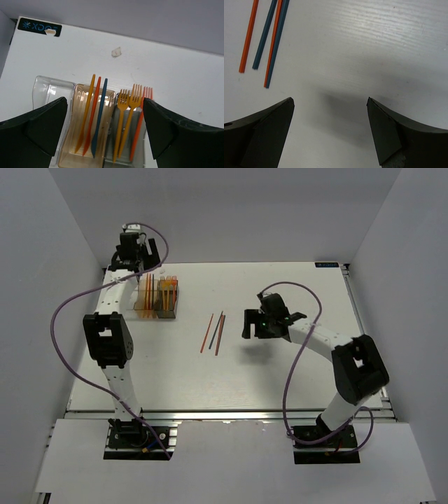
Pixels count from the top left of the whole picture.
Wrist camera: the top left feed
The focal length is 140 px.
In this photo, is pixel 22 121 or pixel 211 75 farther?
pixel 211 75

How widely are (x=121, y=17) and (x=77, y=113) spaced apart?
228mm

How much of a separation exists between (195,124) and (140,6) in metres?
0.249

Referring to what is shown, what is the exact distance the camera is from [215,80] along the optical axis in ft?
1.191

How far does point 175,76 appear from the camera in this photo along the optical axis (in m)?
0.358

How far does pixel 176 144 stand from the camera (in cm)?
7.3

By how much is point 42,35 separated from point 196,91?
0.424m

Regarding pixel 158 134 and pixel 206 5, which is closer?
pixel 158 134

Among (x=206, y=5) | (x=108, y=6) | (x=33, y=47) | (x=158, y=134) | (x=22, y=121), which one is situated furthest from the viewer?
(x=33, y=47)

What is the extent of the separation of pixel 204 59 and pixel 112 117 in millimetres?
298

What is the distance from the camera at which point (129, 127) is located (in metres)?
0.309

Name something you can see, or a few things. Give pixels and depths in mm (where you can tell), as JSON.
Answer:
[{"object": "blue knife", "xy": [100, 115], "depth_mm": 281}, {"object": "clear box", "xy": [49, 91]}, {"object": "dark grey box", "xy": [138, 154], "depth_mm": 294}, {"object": "tan box", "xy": [72, 147], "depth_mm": 283}, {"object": "small scrap", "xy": [116, 52], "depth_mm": 357}]

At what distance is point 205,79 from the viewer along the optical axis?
362 mm

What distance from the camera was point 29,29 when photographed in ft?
1.155

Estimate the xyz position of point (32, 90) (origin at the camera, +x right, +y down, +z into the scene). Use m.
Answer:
(-0.185, 0.012, 0.329)

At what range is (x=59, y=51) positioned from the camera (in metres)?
0.348

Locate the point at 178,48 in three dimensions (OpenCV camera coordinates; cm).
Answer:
(18.9, -9.9, 37.0)

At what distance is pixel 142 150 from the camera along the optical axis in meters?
0.285
